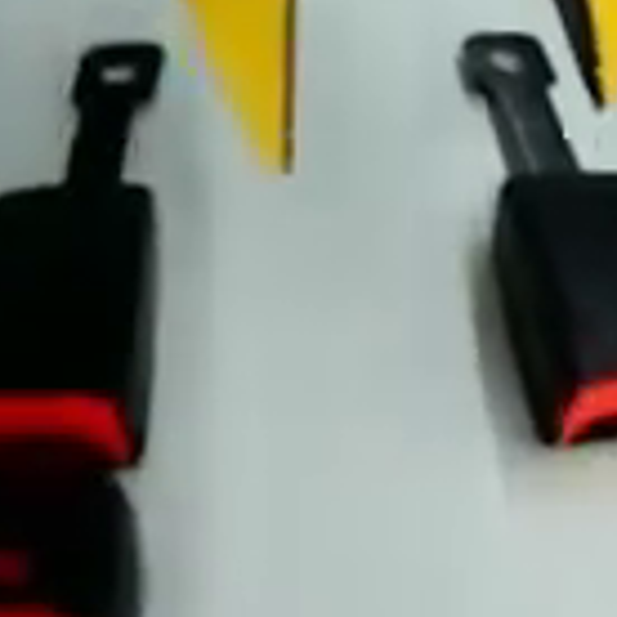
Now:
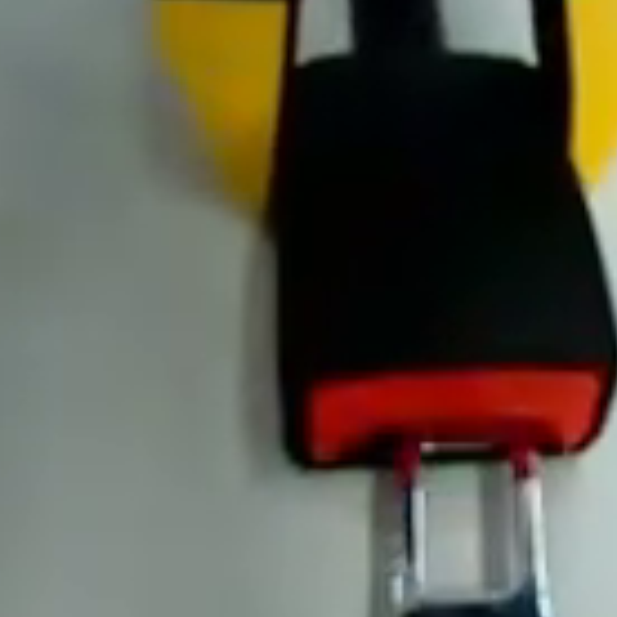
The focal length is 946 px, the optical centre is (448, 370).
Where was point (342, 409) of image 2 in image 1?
[578, 405]
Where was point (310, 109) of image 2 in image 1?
[513, 209]
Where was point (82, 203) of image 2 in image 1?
[326, 279]
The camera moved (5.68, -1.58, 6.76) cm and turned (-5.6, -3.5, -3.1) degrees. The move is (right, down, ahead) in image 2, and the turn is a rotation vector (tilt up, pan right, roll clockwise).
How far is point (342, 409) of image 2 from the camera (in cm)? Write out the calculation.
In image 1: (578, 405)
Lens distortion: small
With the camera's turn undone = (578, 405) rotated by (5.6, 3.5, 3.1) degrees = (638, 321)
Shift in x = 638 - 342 = 296 px
Pixels from centre = 638 - 448 = 190 px
Depth = (focal length * move right - pixels from centre * move ahead) / shift = (946 * 5.68 - 190 * 6.76) / 296 = (5373.28 - 1284.4) / 296 = 4088.88 / 296 = 13.8 cm
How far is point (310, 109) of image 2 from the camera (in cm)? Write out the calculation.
In image 1: (513, 209)
Lens distortion: too large to triangulate
Depth ~ 15.8 cm
